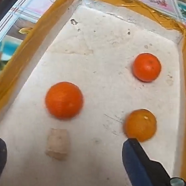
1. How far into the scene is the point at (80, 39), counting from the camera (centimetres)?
26.8 centimetres.
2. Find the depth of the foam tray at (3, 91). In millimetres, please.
167 millimetres.
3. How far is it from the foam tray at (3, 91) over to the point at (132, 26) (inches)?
9.0 inches.
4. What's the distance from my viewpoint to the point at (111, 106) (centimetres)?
22.2 centimetres.
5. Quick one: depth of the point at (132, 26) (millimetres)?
310 millimetres.
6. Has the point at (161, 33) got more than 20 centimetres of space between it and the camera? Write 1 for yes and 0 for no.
1
